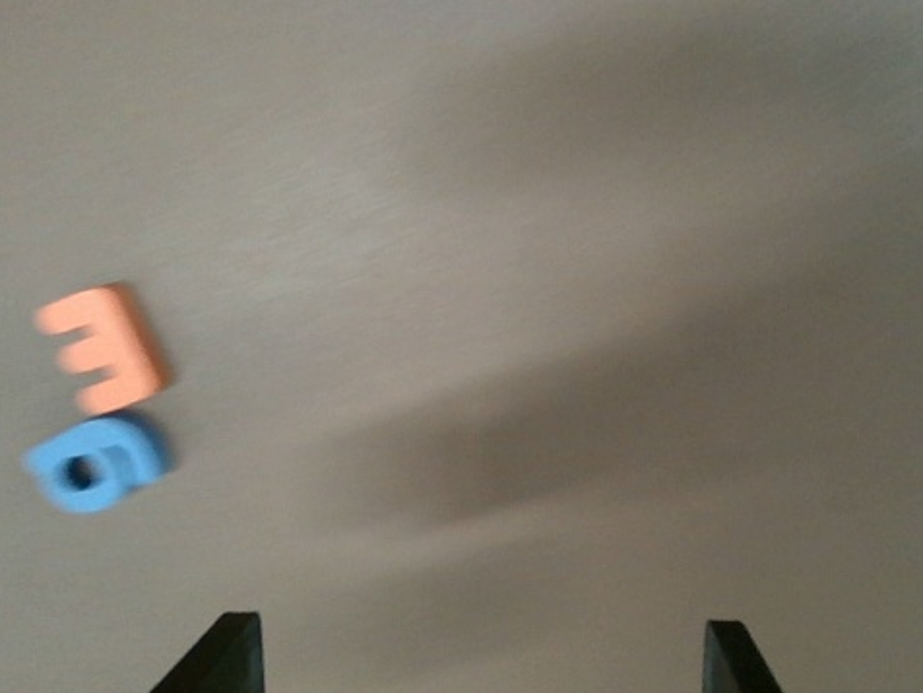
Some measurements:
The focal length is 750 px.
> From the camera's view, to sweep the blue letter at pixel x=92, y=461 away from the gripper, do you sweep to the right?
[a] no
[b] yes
a
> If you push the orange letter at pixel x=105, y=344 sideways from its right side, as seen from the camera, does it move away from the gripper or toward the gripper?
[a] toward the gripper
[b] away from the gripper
b
